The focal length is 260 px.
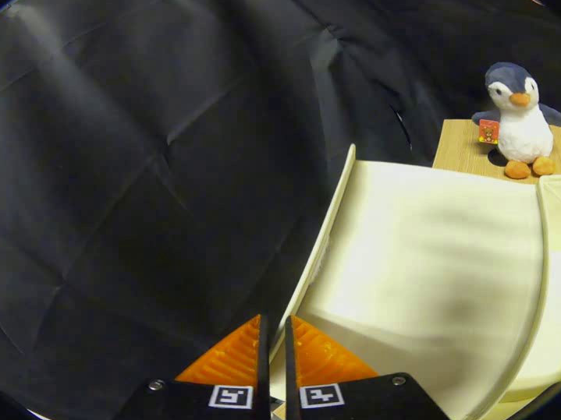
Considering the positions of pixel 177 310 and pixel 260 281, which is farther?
pixel 260 281

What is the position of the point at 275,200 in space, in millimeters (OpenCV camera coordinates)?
(-12, -28, 676)

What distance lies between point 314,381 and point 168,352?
0.608m

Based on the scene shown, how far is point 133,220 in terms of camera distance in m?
0.457

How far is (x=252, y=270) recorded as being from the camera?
64.7 centimetres

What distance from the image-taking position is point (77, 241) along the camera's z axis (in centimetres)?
38.6

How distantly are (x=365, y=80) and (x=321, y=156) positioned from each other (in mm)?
328

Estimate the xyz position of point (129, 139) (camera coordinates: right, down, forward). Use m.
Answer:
(-0.305, -0.164, 0.436)

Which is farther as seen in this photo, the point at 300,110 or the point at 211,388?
the point at 300,110

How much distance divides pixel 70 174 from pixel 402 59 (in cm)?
93.1

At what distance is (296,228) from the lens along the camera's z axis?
734mm

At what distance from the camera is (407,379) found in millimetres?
62

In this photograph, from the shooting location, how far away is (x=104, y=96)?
38.9 cm

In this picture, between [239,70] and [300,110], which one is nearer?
[239,70]

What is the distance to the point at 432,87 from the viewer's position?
2.024ft

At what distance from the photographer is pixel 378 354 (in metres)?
0.133

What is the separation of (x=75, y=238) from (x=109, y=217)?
0.301 feet
